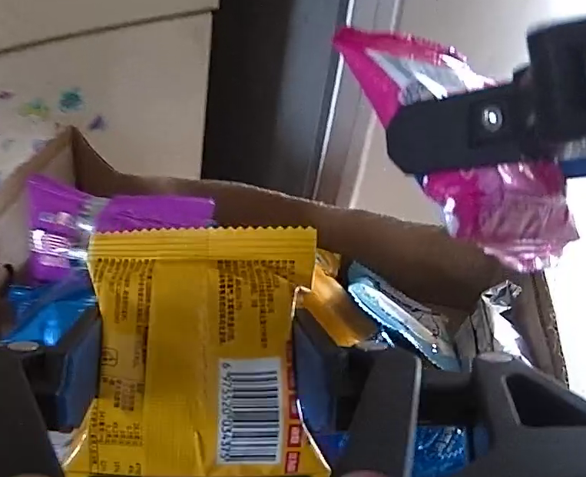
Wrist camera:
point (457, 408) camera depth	3.6 inches
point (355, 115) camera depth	15.3 inches
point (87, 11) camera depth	11.5 inches
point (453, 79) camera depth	6.0 inches
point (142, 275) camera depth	5.4 inches
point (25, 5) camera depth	10.4 inches
